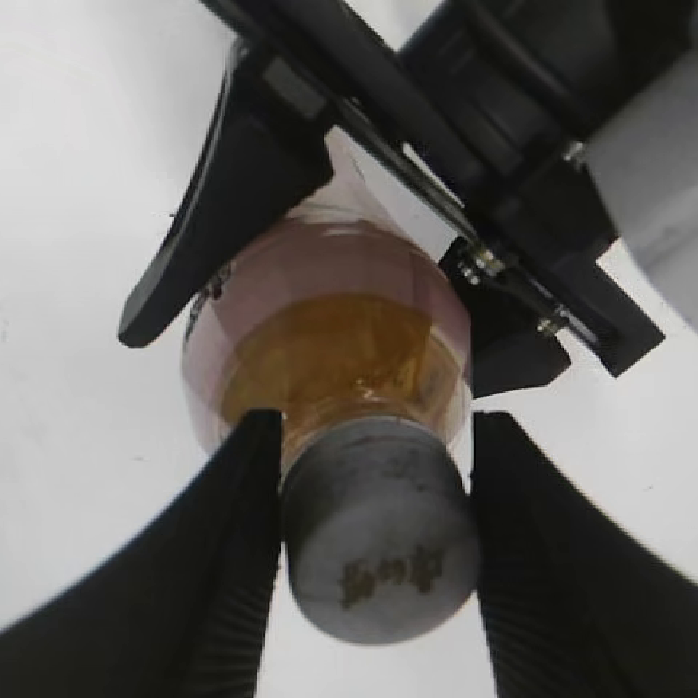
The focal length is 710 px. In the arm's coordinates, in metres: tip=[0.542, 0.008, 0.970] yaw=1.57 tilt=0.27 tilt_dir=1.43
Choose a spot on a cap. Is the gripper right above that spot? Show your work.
Cap: at (383, 550)
Where the gripper would land: (380, 471)
Offset right in the image ≈ -0.007 m
Offset up in the image ≈ 0.009 m, after correcting for the viewing angle (in raw pixels, the point is below the landing spot)
Image right, in the arm's axes = (cos(yaw), sin(yaw)) = (cos(1.57), sin(1.57)) = (0.001, 1.000)
Image up, in the arm's axes = (-sin(yaw), cos(yaw)) = (-1.000, 0.001)
Move = offset right × image right + offset up × image up = -0.007 × (0.001, 1.000) + 0.009 × (-1.000, 0.001) = (-0.009, -0.007) m
New position = tip + move = (0.542, 0.008) + (-0.009, -0.007) = (0.533, 0.001) m
Distance to move = √((-0.009)² + (-0.007)²) = 0.011 m
Lined up (within 0.02 m)? 0.011 < 0.02, so yes
